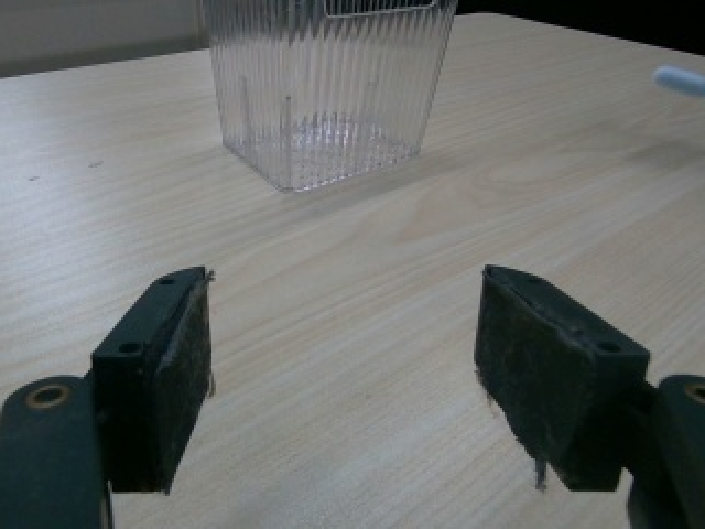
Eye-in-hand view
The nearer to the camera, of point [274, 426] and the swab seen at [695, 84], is point [274, 426].
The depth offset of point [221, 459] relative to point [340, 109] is -0.107 m.
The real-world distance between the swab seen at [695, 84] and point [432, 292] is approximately 0.250 m.
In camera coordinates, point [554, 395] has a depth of 0.079 m.
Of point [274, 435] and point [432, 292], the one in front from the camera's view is point [274, 435].
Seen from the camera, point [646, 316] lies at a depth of 0.198 m.
